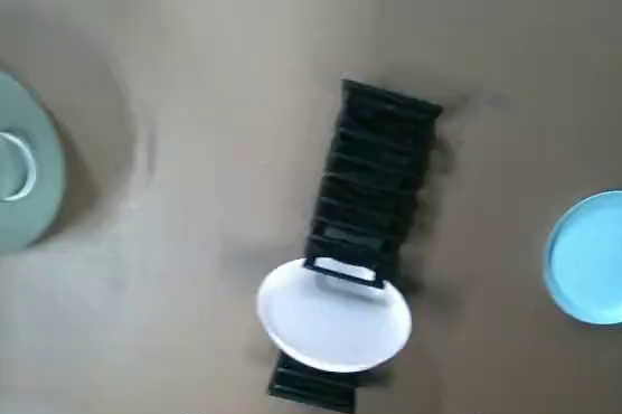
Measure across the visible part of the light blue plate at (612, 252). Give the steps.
True size: about 18.4 cm
Edges: (612, 191), (612, 323)
Size in pixels = 323 - 191 = 132 px
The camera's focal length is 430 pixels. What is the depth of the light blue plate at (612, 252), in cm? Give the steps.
Distance = focal length * true size / size in pixels = 430 * 18.4 / 132 = 59.9 cm
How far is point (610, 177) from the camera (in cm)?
57.8
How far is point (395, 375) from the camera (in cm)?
63.5
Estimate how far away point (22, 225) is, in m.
0.537
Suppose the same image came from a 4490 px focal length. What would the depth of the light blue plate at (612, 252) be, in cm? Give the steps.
Distance = focal length * true size / size in pixels = 4490 * 18.4 / 132 = 625.9 cm
